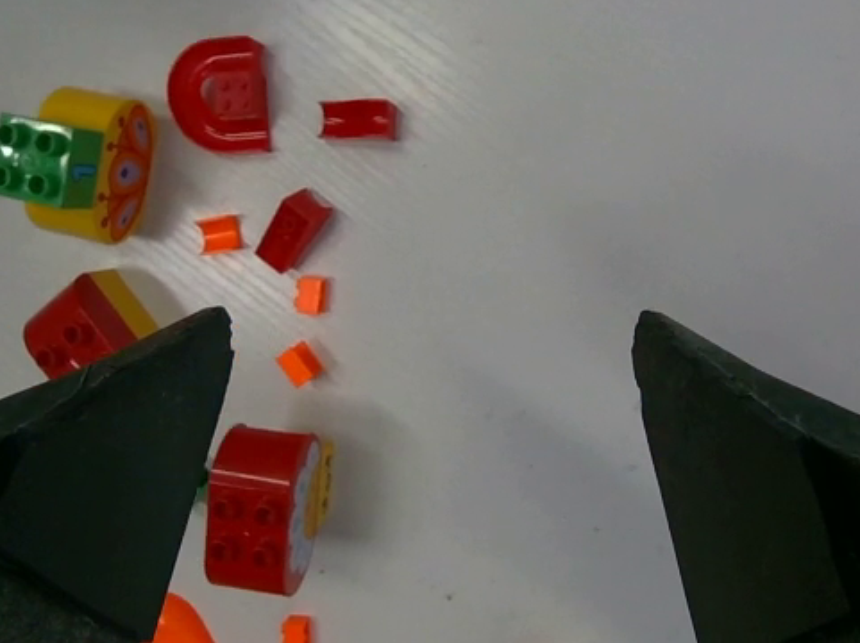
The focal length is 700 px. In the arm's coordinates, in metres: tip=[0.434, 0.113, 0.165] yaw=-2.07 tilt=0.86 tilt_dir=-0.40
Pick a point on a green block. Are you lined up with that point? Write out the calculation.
Green block: at (43, 163)
Spot straight below the gripper: (487, 273)
Offset right in the image ≈ -0.162 m
Offset up in the image ≈ 0.044 m
Image right, in the arm's axes = (cos(yaw), sin(yaw)) = (cos(-2.07), sin(-2.07)) = (-0.479, -0.878)
Image up, in the arm's axes = (-sin(yaw), cos(yaw)) = (0.878, -0.479)
Move = offset right × image right + offset up × image up = -0.162 × (-0.479, -0.878) + 0.044 × (0.878, -0.479) = (0.116, 0.121) m
Goal = tip + move = (0.434, 0.113) + (0.116, 0.121) = (0.550, 0.234) m
Distance to move = √(0.116² + 0.121²) = 0.168 m
Lined up (within 0.02 m)? 0.168 ≥ 0.02, so no
